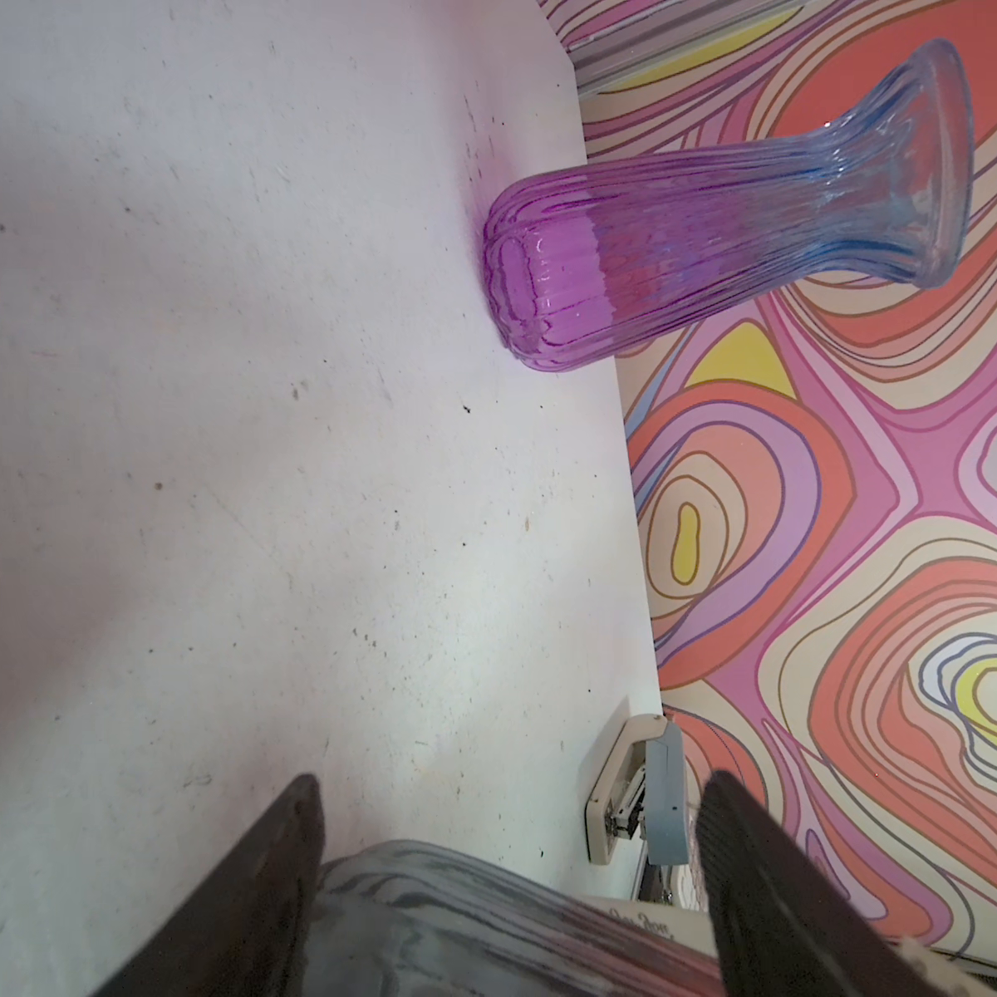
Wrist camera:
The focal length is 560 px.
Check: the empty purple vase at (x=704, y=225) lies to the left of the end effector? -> nope
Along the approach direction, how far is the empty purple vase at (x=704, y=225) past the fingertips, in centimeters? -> 24.9 centimeters
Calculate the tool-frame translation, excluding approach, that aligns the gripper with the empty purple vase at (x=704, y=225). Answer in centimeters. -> right 10.2 centimeters, up 7.3 centimeters
